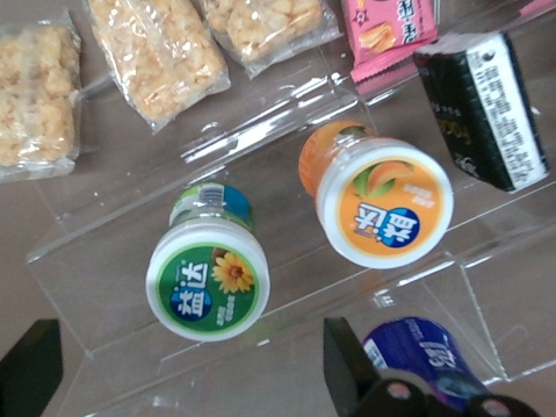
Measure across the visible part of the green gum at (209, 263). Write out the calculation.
Real size ≈ 5.4 cm
Edge pixels: (146, 284), (261, 246)
Size in pixels = sqrt((261 - 146)^2 + (284 - 246)^2) = 121 px
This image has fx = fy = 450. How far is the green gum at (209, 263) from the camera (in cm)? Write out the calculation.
Distance = focal length * real size / size in pixels = 450 * 5.4 / 121 = 20.1 cm
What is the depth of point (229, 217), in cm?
21.3
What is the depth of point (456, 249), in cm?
22.3
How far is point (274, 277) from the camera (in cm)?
37.1
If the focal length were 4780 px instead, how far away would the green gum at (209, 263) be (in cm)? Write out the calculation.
Distance = focal length * real size / size in pixels = 4780 * 5.4 / 121 = 213.3 cm
